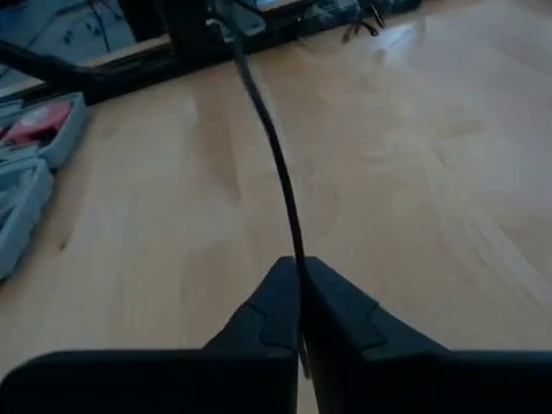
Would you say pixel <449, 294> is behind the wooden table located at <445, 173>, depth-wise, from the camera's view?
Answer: No
